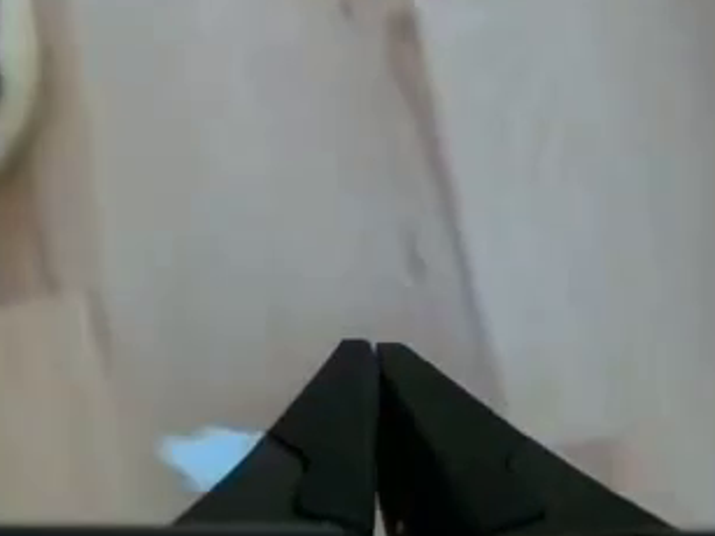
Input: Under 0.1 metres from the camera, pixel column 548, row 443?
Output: no
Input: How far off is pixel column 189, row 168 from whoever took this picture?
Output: 0.189 metres
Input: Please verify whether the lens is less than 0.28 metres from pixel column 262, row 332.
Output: yes
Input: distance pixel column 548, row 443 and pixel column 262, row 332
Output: 0.072 metres
